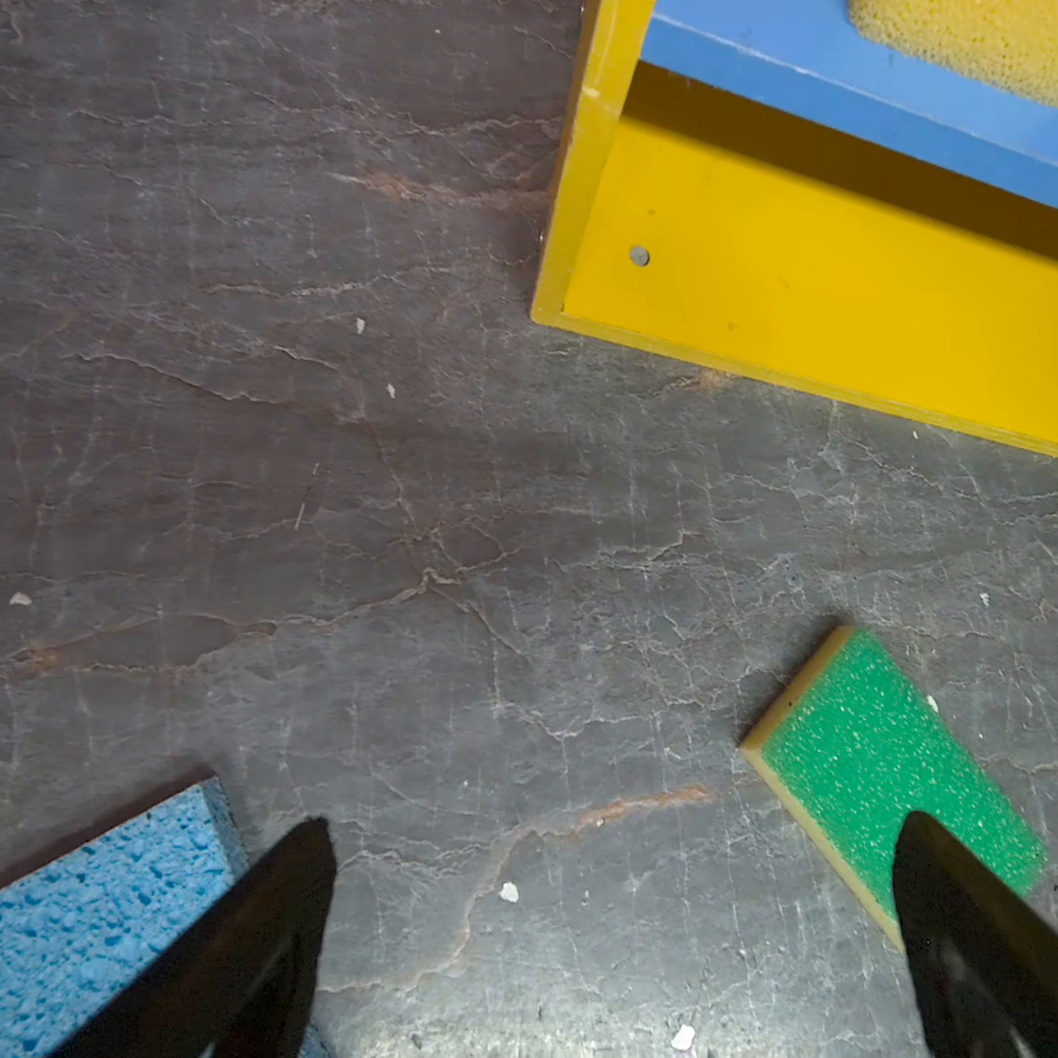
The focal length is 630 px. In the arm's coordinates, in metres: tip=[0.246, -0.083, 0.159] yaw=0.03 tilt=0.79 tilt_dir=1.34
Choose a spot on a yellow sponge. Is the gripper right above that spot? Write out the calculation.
Yellow sponge: pixel (1017, 8)
Spot straight below the gripper: (512, 753)
Gap right in the picture: about 0.096 m
Gap up in the picture: about 0.167 m
Picture right, in the arm's axes = (cos(yaw), sin(yaw)) = (cos(0.03), sin(0.03)) = (1.000, 0.030)
Picture up, in the arm's axes = (-sin(yaw), cos(yaw)) = (-0.030, 1.000)
Move = gap right * picture right + gap up * picture up = 0.096 * (1.000, 0.030) + 0.167 * (-0.030, 1.000) = (0.091, 0.170) m
New position = tip + move = (0.246, -0.083) + (0.091, 0.170) = (0.337, 0.087) m
Length of the move = sqrt(0.091^2 + 0.170^2) = 0.193 m
Lined up (within 0.02 m)? 0.193 >= 0.02, so no
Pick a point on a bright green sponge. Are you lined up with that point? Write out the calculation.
Bright green sponge: pixel (854, 750)
Spot straight below the gripper: (512, 753)
Gap right in the picture: about 0.130 m
Gap up in the picture: about -0.001 m
Picture right, in the arm's axes = (cos(yaw), sin(yaw)) = (cos(0.03), sin(0.03)) = (1.000, 0.030)
Picture up, in the arm's axes = (-sin(yaw), cos(yaw)) = (-0.030, 1.000)
Move = gap right * picture right + gap up * picture up = 0.130 * (1.000, 0.030) + (-0.001) * (-0.030, 1.000) = (0.130, 0.003) m
New position = tip + move = (0.246, -0.083) + (0.130, 0.003) = (0.376, -0.080) m
Length of the move = sqrt(0.130^2 + 0.003^2) = 0.130 m
Lined up (within 0.02 m)? 0.130 >= 0.02, so no
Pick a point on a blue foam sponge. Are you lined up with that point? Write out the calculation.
Blue foam sponge: pixel (22, 966)
Spot straight below the gripper: (512, 753)
Gap right in the picture: about -0.137 m
Gap up in the picture: about -0.048 m
Picture right, in the arm's axes = (cos(yaw), sin(yaw)) = (cos(0.03), sin(0.03)) = (1.000, 0.030)
Picture up, in the arm's axes = (-sin(yaw), cos(yaw)) = (-0.030, 1.000)
Move = gap right * picture right + gap up * picture up = -0.137 * (1.000, 0.030) + (-0.048) * (-0.030, 1.000) = (-0.136, -0.052) m
New position = tip + move = (0.246, -0.083) + (-0.136, -0.052) = (0.110, -0.135) m
Length of the move = sqrt((-0.136)^2 + (-0.052)^2) = 0.146 m
Lined up (within 0.02 m)? 0.146 >= 0.02, so no
